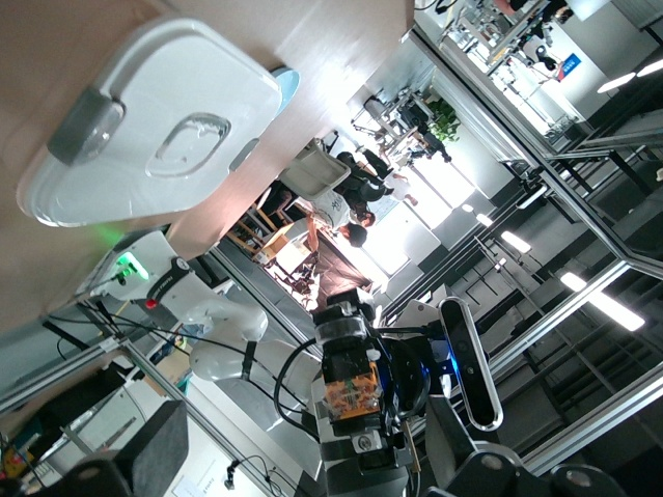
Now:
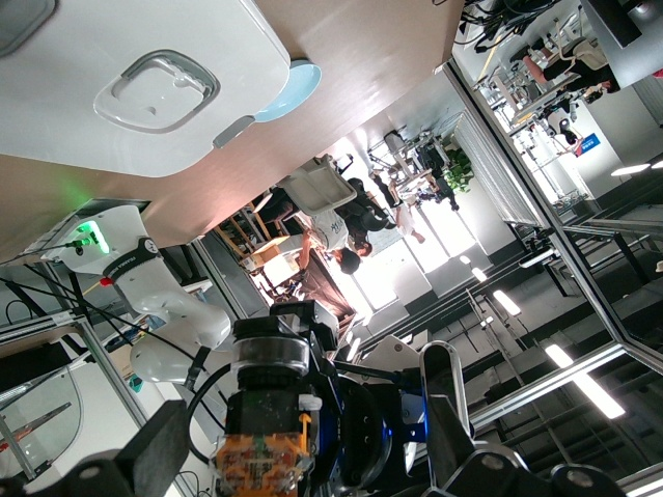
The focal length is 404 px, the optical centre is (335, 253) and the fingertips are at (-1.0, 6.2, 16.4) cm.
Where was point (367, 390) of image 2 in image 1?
[405, 343]
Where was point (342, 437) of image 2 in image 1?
[394, 378]
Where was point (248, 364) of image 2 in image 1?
[328, 339]
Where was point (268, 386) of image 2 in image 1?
[345, 350]
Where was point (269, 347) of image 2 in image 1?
[339, 326]
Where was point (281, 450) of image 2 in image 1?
[363, 385]
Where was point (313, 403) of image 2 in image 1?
[375, 354]
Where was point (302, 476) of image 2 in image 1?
[379, 399]
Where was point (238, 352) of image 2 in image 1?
[320, 333]
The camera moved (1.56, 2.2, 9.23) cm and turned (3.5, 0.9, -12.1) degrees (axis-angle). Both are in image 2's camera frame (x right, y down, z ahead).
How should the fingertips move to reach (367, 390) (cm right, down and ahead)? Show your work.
Same point in image 1: (405, 343)
Lens distortion: small
With the camera's turn undone = (405, 343) rotated by (-3.5, -0.9, 12.1) degrees = (376, 381)
Parallax in x = 376 - 367 = 9 px, too small to triangulate
Estimated depth ≈ 29.9 cm
Right of the camera = (x - centre x) * depth / focal length = (367 - 335) * 29.9 / 404 = 2.4 cm
Down from the camera = (y - centre y) * depth / focal length = (390 - 253) * 29.9 / 404 = 10.1 cm
Offset = (right, down, depth) - fingertips = (2.4, 10.1, 29.9) - (-1.0, 6.2, 16.4) = (3.4, 3.9, 13.5) cm
Is that point where the fingertips would close? no
